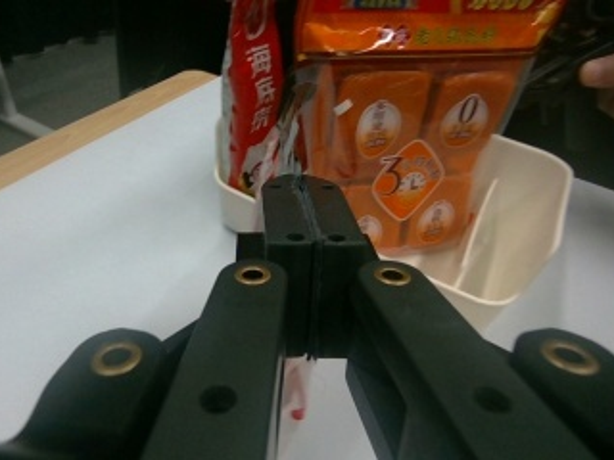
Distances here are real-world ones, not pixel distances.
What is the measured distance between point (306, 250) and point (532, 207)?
0.974 feet

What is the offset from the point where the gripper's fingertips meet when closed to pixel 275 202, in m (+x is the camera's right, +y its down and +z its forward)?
(-0.004, -0.003, 0.003)

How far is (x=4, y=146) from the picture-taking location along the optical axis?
4.831ft

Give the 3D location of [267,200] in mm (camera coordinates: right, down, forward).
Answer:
(-11, -8, 112)

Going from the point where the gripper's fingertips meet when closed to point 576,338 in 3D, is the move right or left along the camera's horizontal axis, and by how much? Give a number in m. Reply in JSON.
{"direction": "right", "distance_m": 0.046}

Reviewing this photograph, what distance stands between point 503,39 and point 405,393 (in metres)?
0.28

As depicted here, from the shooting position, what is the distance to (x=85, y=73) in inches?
78.58

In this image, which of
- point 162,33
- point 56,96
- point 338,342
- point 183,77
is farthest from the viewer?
point 56,96

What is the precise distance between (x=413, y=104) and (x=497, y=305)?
13.2cm

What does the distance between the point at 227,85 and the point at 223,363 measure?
23.4cm

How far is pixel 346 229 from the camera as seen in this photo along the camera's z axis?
0.10 m

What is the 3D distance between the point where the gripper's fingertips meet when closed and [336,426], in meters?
0.18

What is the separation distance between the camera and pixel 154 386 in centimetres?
5.6

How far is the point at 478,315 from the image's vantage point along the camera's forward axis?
261 mm

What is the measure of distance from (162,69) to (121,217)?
1.28m

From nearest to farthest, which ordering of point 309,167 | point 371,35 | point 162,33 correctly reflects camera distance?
1. point 371,35
2. point 309,167
3. point 162,33

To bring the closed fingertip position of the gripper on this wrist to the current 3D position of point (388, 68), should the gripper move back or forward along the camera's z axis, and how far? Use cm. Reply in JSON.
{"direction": "forward", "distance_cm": 14.1}

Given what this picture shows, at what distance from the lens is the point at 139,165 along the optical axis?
394 mm

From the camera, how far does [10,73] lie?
74.17 inches

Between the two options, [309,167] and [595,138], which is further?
[595,138]

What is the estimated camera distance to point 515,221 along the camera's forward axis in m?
0.34

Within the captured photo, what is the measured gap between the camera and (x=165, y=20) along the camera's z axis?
52.12 inches

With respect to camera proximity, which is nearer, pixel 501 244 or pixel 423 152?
pixel 423 152

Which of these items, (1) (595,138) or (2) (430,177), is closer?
(2) (430,177)

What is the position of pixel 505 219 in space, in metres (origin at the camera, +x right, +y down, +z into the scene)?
(0.161, -0.009, 0.355)

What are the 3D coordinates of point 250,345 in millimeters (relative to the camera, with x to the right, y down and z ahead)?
(-8, 17, 61)

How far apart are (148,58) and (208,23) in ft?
0.81
